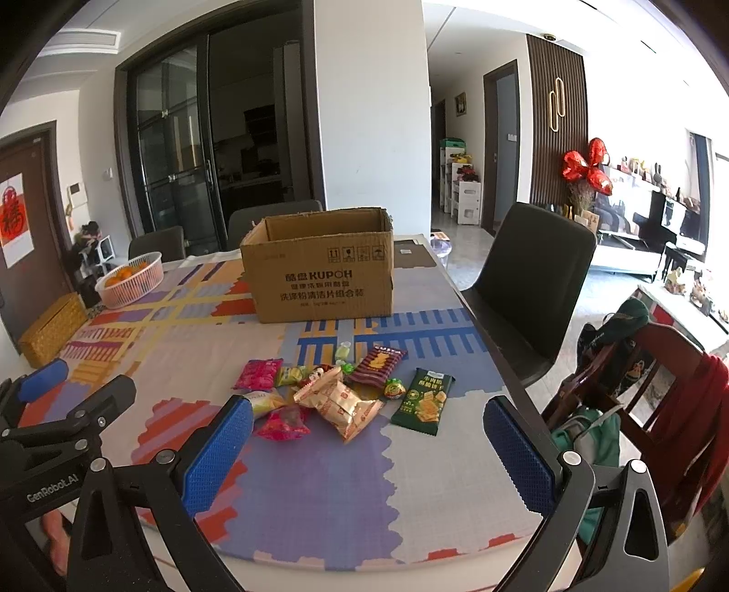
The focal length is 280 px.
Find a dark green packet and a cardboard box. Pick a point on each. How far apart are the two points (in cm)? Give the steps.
Dark green packet: at (421, 408), depth: about 29.7 cm
Cardboard box: at (312, 266), depth: about 40.6 cm
Difference across the image: about 22.5 cm
Depth difference = 40.6 - 29.7 = 10.9 cm
Straight-line distance = sqrt(difference across the image^2 + depth difference^2) = sqrt(22.5^2 + 10.9^2) = 25.0 cm
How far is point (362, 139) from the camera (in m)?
1.292
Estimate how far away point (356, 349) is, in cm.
40.6
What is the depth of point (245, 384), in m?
0.322
